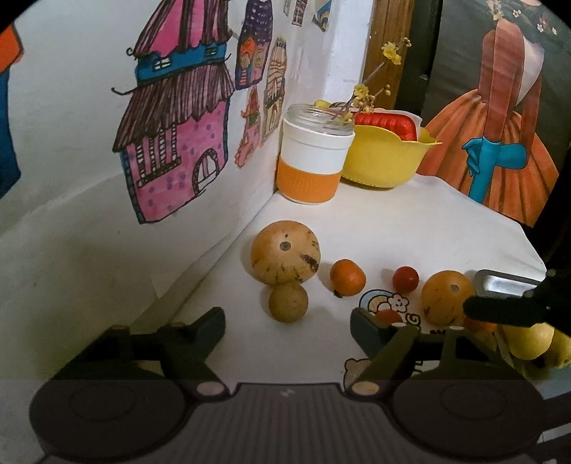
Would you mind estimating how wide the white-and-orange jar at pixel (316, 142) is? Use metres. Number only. 0.072
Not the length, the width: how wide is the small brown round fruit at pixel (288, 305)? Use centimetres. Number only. 2.6
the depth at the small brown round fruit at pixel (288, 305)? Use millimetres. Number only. 168
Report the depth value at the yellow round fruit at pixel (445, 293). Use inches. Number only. 6.8
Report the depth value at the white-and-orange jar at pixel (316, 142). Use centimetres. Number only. 25.8
